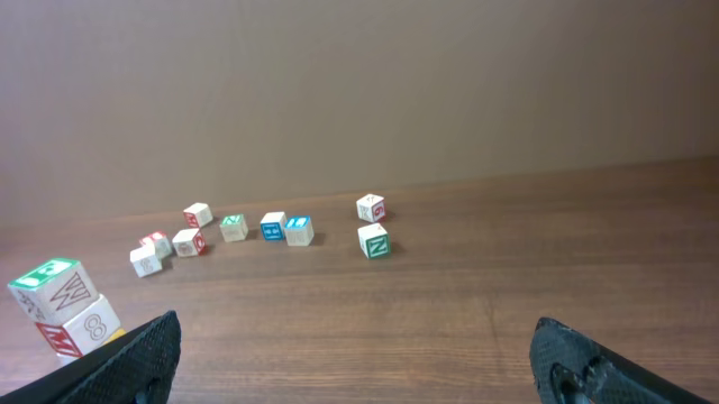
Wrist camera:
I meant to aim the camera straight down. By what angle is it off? 65 deg.
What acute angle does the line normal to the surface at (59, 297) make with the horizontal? 1 deg.
